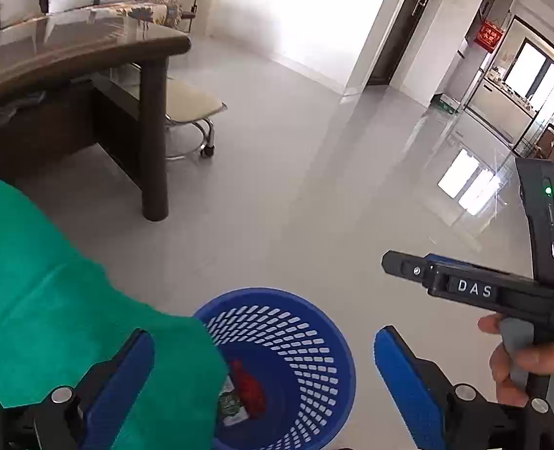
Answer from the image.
Operator: camera to the surface at (93, 193) distance pls
Tell me briefly.
Robot: 76.3 cm or so.
Operator: closest to cam between the green cloth located at (21, 318) and the surface at (506, 155)? Answer in a sentence.
Robot: It looks like the green cloth located at (21, 318) is nearer.
Operator: Find the distance between the surface at (189, 10) and the camera. Tell me briefly.
Robot: Approximately 223.5 cm.
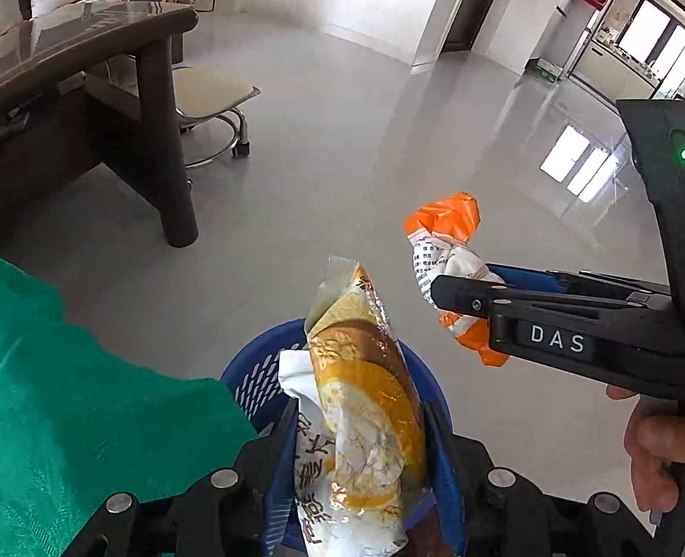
Operator: camera to the blue plastic basket located at (254, 370) distance pls
Tell me briefly.
Robot: 37.0 cm or so.
Operator: closest to cam between the orange-and-white bag located at (446, 219) and the yellow-and-white snack wrapper located at (360, 379)? Answer in a sentence.
Robot: It looks like the yellow-and-white snack wrapper is nearer.
Operator: Find the distance between the surface at (462, 211) and the camera. Tell me briefly.
Robot: Approximately 21.2 cm.
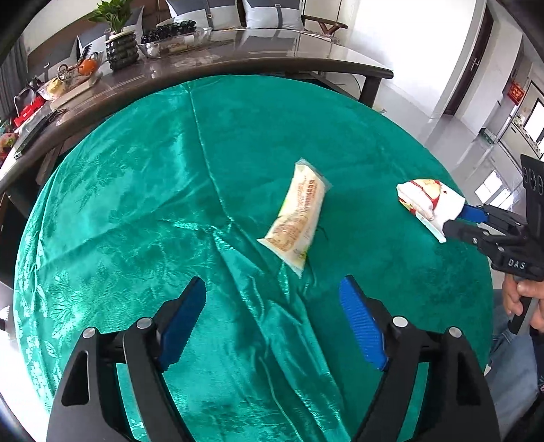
Operator: camera to the yellow wrapper located at (297, 217) distance pls
Tell me briefly.
Robot: 15.3 cm or so.
Operator: closest to cam between the surface at (219, 386) and the green tablecloth located at (135, 175)? Answer in a sentence.
Robot: It looks like the surface at (219, 386) is nearer.
Operator: Find the distance between the surface at (225, 271) and the camera. Tell me briefly.
Robot: Approximately 15.0 cm.
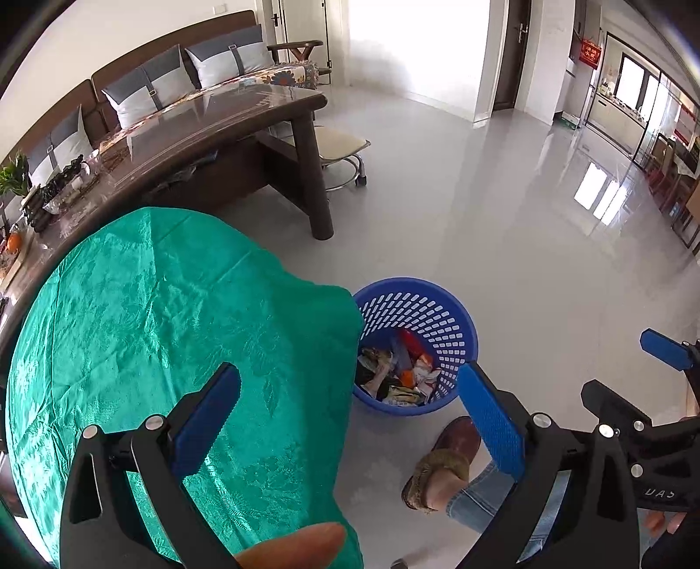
Operator: camera to the brown slipper located at (446, 459) distance pls
Tell me briefly.
Robot: 44.4 cm or so.
Operator: closest to cam between the surface at (245, 477) and the blue plastic basket located at (431, 315)? Answer in a sentence.
Robot: It looks like the surface at (245, 477) is nearer.
Operator: Find the distance between the green cloth located at (145, 315) and the camera. Tell me briefly.
Robot: Approximately 23.3 cm.
